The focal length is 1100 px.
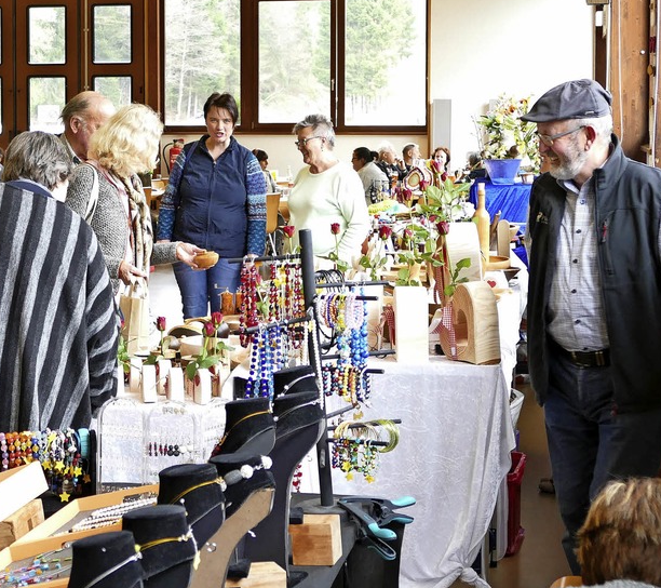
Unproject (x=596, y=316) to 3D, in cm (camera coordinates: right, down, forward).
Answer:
(70, 6, 290)

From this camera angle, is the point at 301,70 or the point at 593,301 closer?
the point at 593,301

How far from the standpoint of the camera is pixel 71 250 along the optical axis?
2677mm

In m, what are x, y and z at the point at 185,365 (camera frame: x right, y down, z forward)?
(-0.43, 0.21, 3.30)

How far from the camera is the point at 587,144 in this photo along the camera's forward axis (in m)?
2.85

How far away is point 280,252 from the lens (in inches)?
408

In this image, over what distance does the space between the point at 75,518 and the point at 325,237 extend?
3297mm

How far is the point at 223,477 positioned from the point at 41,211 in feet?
4.62

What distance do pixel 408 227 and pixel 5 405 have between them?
7.36 feet

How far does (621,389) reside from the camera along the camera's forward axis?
9.26ft

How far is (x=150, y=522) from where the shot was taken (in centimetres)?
118

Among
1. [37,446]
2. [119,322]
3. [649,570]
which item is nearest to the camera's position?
[649,570]

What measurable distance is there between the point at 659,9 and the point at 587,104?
2081 millimetres

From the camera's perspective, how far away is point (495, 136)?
8.71 meters

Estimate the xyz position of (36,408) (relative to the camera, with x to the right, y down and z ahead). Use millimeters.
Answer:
(-710, 275, 2664)

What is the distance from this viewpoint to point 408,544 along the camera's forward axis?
3.51 metres

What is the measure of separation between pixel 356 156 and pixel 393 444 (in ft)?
27.0

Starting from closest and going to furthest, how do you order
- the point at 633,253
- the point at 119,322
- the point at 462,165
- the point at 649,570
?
the point at 649,570
the point at 633,253
the point at 119,322
the point at 462,165

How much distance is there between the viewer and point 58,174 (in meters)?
2.77

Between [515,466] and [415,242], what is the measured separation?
0.94 metres

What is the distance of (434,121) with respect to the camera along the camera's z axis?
15.9 meters

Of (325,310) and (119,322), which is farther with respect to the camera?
(119,322)

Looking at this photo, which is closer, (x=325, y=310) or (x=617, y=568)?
(x=617, y=568)
